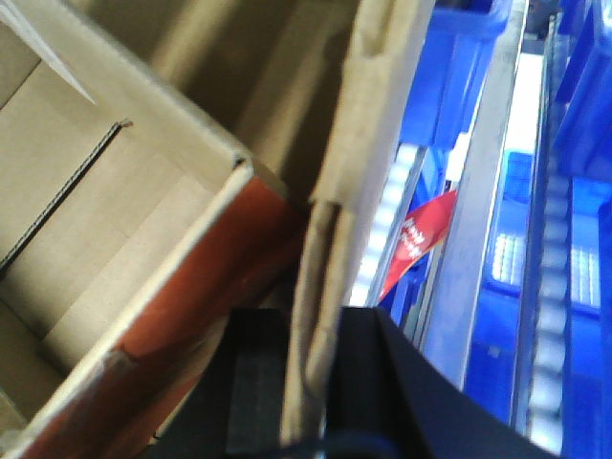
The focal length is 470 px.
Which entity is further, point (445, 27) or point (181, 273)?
point (445, 27)

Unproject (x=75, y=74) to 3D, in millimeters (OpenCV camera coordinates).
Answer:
(-118, -72, 241)

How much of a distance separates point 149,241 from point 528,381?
0.338m

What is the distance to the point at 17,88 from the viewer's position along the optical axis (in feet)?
1.084

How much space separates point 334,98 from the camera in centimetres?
30.3

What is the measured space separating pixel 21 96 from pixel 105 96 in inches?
5.10

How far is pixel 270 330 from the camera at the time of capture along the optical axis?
0.103m

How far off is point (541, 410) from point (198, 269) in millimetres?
380

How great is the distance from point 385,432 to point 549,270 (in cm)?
47.0

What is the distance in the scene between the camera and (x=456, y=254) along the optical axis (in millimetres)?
434

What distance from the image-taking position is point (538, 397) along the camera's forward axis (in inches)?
15.91

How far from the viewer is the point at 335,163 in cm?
8.4

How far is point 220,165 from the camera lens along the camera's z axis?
15.7 cm

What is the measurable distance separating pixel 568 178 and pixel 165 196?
1.541 feet

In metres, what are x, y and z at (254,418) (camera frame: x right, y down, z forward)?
(-0.009, 0.034, 0.079)

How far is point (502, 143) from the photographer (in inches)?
20.05

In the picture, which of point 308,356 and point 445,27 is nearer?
point 308,356

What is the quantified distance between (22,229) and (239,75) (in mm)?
172

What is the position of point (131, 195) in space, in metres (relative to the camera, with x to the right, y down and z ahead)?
(-0.111, -0.013, 0.298)

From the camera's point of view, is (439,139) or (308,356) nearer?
(308,356)

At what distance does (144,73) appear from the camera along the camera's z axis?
14.8 cm

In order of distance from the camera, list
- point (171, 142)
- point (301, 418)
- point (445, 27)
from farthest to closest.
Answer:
point (445, 27) > point (171, 142) > point (301, 418)

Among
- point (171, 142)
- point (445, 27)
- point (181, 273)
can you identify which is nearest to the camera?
point (181, 273)
